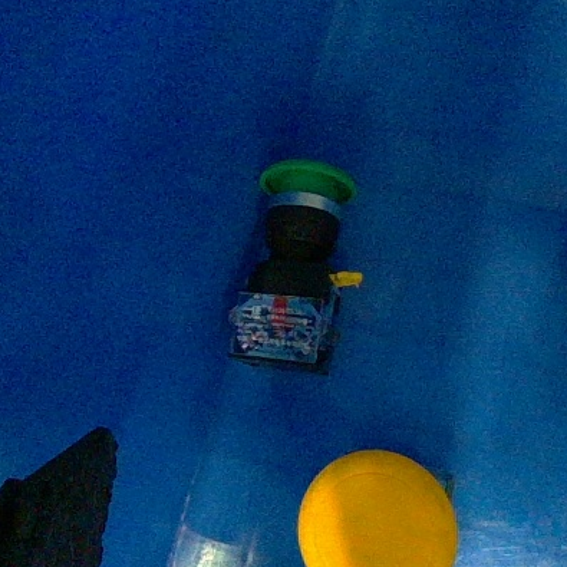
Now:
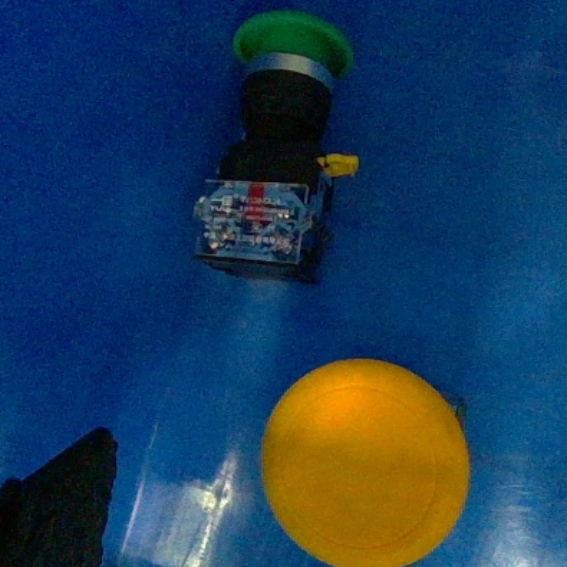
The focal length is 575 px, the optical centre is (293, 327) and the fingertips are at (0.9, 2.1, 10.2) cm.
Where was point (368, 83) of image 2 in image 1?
[368, 210]
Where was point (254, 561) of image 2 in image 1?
out of view
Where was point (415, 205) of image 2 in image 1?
[408, 312]
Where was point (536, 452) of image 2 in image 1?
[513, 520]
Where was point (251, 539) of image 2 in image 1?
out of view
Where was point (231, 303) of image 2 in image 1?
[258, 395]
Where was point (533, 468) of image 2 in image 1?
[511, 533]
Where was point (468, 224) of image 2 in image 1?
[452, 328]
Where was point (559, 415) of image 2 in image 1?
[530, 488]
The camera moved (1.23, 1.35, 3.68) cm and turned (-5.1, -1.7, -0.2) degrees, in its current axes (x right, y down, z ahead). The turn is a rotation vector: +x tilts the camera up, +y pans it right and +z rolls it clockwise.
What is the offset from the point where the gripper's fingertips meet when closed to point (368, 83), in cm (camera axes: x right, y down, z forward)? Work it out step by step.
In image 1: (368, 210)
Lens distortion: small
Without the rotation = (368, 210) rotated by (5.1, 1.7, 0.2) degrees = (388, 155)
Disparity in y = 155 − 83 = 72 px
Pixels from centre = 155 − 327 = -172 px
Depth = (focal length × move down − pixels from centre × move ahead) ÷ disparity = (575 × 1.35 − (-172) × 3.68) ÷ 72 = (776.25 − (-632.96)) ÷ 72 = 1409.21 ÷ 72 = 19.6 cm
Right of the camera = (x − centre x) × depth ÷ focal length = (368 − 293) × 19.6 ÷ 575 = 2.6 cm
Down from the camera = (y − centre y) × depth ÷ focal length = (83 − 327) × 19.6 ÷ 575 = -8.3 cm
From the fingertips = (right, down, depth) − fingertips = (2.6, -8.3, 19.6) − (0.9, 2.1, 10.2) = (1.7, -10.4, 9.4) cm
Between the fingers? no
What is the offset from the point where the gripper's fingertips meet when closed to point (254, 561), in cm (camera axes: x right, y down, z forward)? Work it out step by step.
In image 1: out of view, so can't triangulate
Depth by eye ≈ 17.6 cm
Right of the camera = (x − centre x) × depth ÷ focal length = (254 − 293) × 17.6 ÷ 575 = -1.2 cm
Down from the camera = (y − centre y) × depth ÷ focal length = (561 − 327) × 17.6 ÷ 575 = 7.2 cm
From the fingertips = (right, down, depth) − fingertips = (-1.2, 7.2, 17.6) − (0.9, 2.1, 10.2) = (-2.1, 5.1, 7.4) cm
Between the fingers? no
